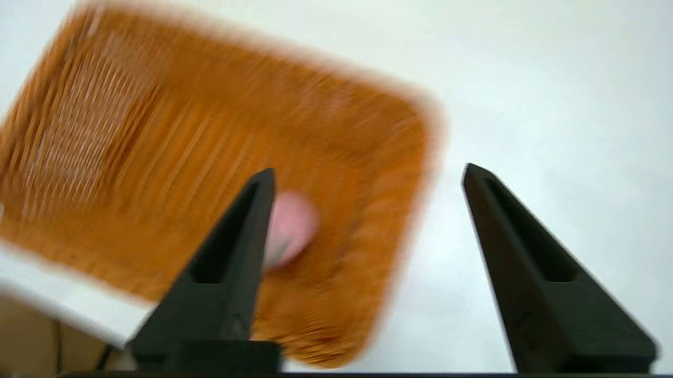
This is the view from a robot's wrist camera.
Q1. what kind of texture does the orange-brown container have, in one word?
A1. woven

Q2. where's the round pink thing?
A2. inside the basket

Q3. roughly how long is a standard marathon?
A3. about 42 kilometres

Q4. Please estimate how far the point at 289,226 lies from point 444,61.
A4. Just about 24.9 centimetres.

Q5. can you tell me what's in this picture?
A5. a blurry view past two dark gripper fingers of an orange-brown basket with a round pinkish object in it, on a white surface.

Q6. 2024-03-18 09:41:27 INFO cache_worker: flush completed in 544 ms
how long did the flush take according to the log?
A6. the flush took 544 ms.

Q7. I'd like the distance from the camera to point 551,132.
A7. The depth is 35.7 centimetres.

